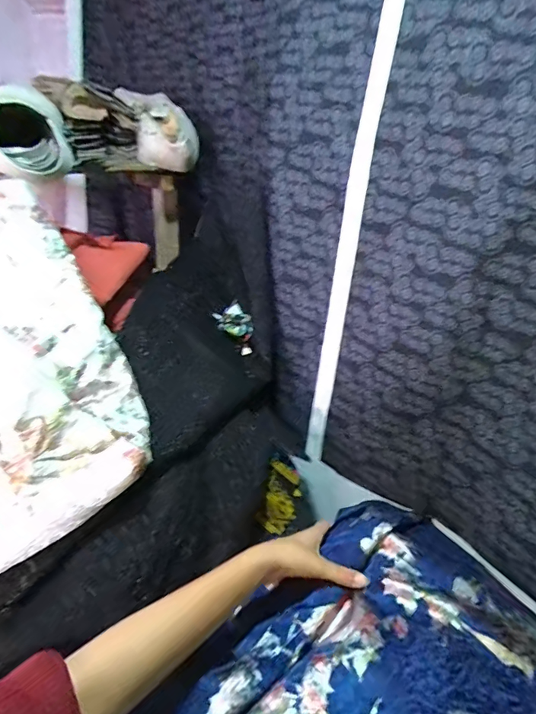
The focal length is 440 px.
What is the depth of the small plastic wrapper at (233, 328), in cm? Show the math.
Opposite edges: (213, 313), (250, 355)
Real size ~ 10.4 cm
Size in pixels = sqrt((250 - 213)**2 + (355 - 313)**2) = 56 px
Distance = focal length * real size / size in pixels = 440 * 10.4 / 56 = 81.7 cm
